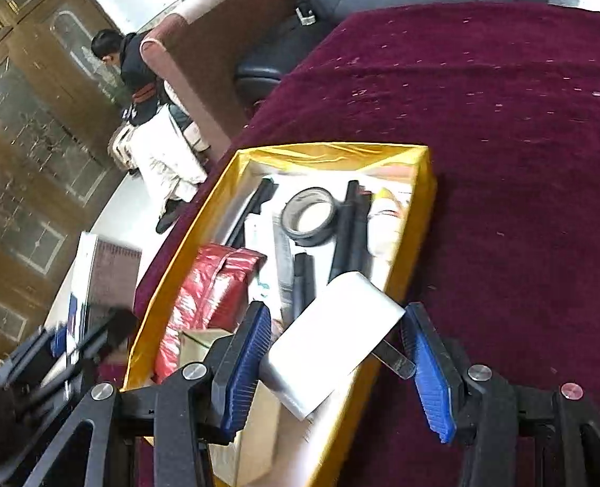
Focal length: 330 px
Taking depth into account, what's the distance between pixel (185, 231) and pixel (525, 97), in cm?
I get 44 cm.

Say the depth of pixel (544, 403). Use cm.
The depth is 6 cm.

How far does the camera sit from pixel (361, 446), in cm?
Somewhere near 20 cm.

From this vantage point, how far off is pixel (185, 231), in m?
It's roughly 0.41 m from the lens.

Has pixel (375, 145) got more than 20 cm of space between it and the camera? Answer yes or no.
yes

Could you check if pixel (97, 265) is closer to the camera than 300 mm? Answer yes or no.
yes

